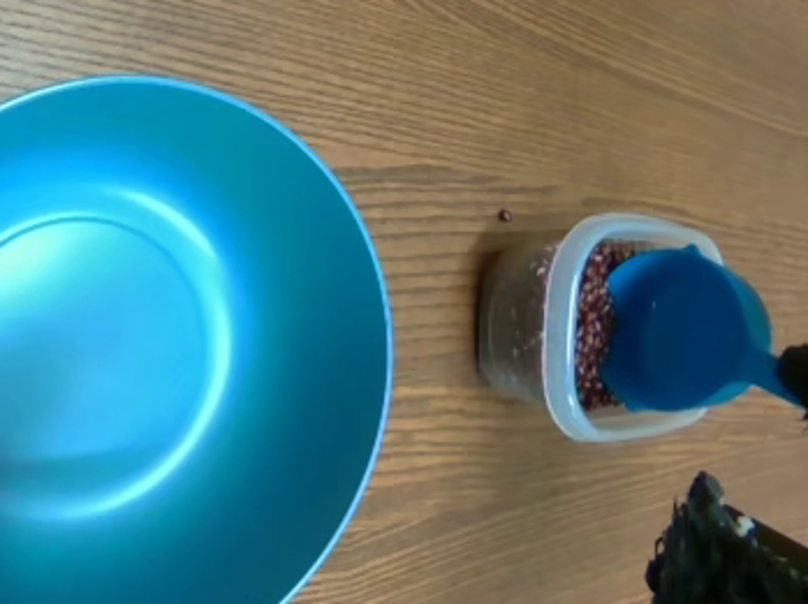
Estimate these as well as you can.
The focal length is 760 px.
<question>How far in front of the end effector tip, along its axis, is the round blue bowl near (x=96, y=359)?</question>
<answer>15.1 cm.</answer>
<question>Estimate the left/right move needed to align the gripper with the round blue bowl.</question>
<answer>Left by 7.8 cm.</answer>
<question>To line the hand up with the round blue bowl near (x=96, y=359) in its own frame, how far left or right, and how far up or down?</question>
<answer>Left by 7.8 cm, down by 7.3 cm.</answer>
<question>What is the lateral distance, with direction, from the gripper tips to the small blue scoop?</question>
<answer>Right by 19.2 cm.</answer>
